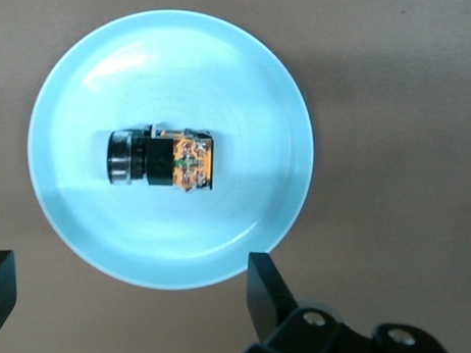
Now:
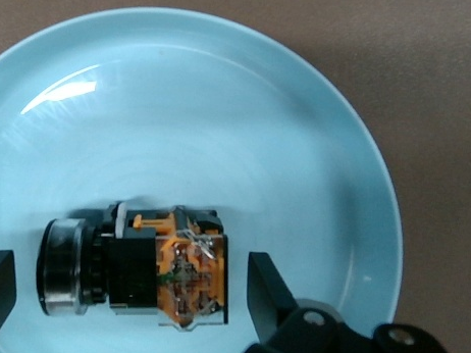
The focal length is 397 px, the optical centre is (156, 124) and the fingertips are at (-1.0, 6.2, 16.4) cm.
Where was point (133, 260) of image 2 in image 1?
[160, 151]
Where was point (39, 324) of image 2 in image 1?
[105, 191]
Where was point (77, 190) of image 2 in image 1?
[127, 116]
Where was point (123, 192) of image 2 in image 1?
[154, 118]
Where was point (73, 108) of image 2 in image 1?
[126, 68]
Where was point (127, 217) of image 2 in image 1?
[157, 132]
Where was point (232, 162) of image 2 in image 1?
[220, 103]
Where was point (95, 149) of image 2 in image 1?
[138, 92]
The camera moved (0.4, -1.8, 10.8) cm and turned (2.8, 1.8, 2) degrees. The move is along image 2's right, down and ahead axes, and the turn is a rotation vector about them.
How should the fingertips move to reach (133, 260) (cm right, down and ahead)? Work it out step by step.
In image 1: (160, 151)
Lens distortion: small
Corrected for the turn = (160, 151) rotated by (-2.8, -1.8, -2) degrees = (149, 171)
Disparity in y = 171 - 260 = -89 px
Pixels from centre = 171 - 124 = 47 px
Depth = (focal length * move down - pixels from centre * move ahead) / disparity = (397 * (-1.8) - 47 * 10.8) / (-89) = (-714.6 - 507.6) / (-89) = -1222.2 / (-89) = 13.7 cm
Right of the camera = (x - centre x) * depth / focal length = (133 - 156) * 13.7 / 397 = -0.8 cm
Down from the camera = (y - centre y) * depth / focal length = (260 - 124) * 13.7 / 397 = 4.7 cm
From the fingertips = (right, down, depth) - fingertips = (-0.8, 4.7, 13.7) - (-1.0, 6.2, 16.4) = (0.2, -1.5, -2.7) cm
Would closing now pinch that exact spot? maybe
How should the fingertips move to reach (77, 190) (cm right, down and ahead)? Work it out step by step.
In image 1: (127, 116)
Lens distortion: small
Corrected for the turn = (127, 116) rotated by (-2.8, -1.8, -2) degrees = (114, 137)
Disparity in y = 137 - 190 = -53 px
Pixels from centre = 137 - 124 = 13 px
Depth = (focal length * move down - pixels from centre * move ahead) / disparity = (397 * (-1.8) - 13 * 10.8) / (-53) = (-714.6 - 140.4) / (-53) = -855 / (-53) = 16.1 cm
Right of the camera = (x - centre x) * depth / focal length = (77 - 156) * 16.1 / 397 = -3.2 cm
Down from the camera = (y - centre y) * depth / focal length = (190 - 124) * 16.1 / 397 = 2.7 cm
From the fingertips = (right, down, depth) - fingertips = (-3.2, 2.7, 16.1) - (-1.0, 6.2, 16.4) = (-2.2, -3.5, -0.3) cm
Would closing now pinch that exact spot? no
